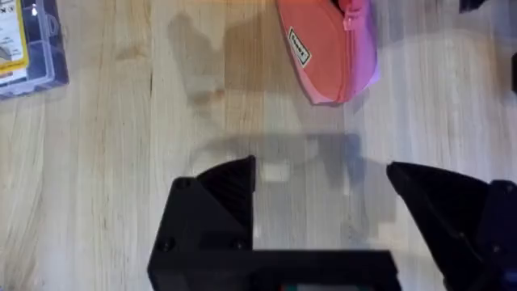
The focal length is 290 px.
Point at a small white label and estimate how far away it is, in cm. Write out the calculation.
Position in the image: (302, 52)
Opposite edges: (289, 29), (307, 62)
Apparent size = sqrt((307 - 289)^2 + (62 - 29)^2) = 38 px
Physical size: about 3.8 cm
Distance = focal length * physical size / apparent size = 290 * 3.8 / 38 = 29.0 cm
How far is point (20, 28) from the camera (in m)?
0.338
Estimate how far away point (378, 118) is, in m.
0.330
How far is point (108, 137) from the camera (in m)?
0.358
